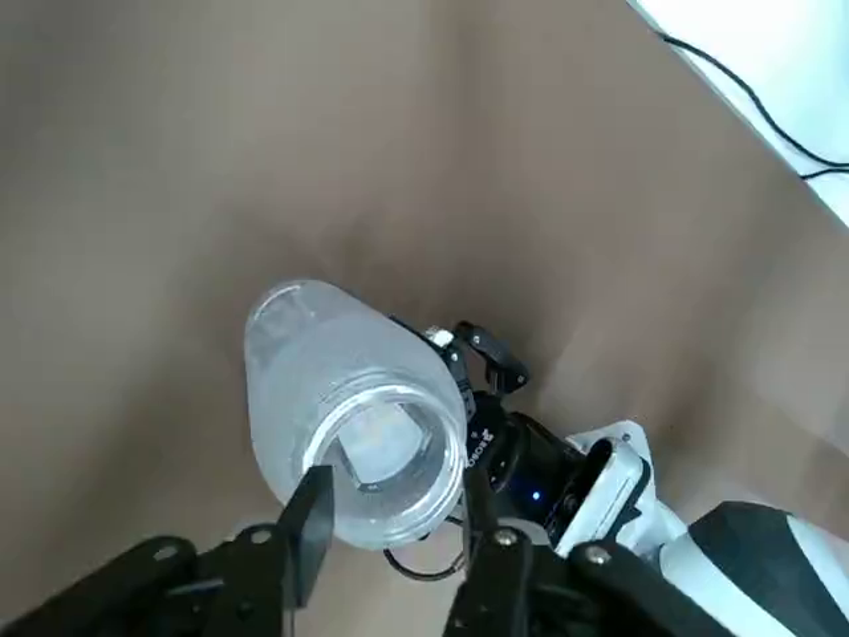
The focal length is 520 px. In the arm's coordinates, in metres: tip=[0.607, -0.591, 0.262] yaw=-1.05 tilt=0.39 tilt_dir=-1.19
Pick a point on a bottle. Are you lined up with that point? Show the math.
Bottle: at (352, 394)
Where the gripper would land: (361, 436)
Offset right in the picture ≈ -0.005 m
Offset up in the picture ≈ 0.020 m
Picture right, in the arm's axes = (cos(yaw), sin(yaw)) = (cos(-1.05), sin(-1.05)) = (0.498, -0.867)
Picture up, in the arm's axes = (-sin(yaw), cos(yaw)) = (0.867, 0.498)
Move = offset right × picture right + offset up × picture up = -0.005 × (0.498, -0.867) + 0.020 × (0.867, 0.498) = (0.015, 0.014) m
Goal = tip + move = (0.607, -0.591) + (0.015, 0.014) = (0.622, -0.577) m
Distance to move = √(0.015² + 0.014²) = 0.021 m
Lined up (within 0.02 m)? 0.021 ≥ 0.02, so no
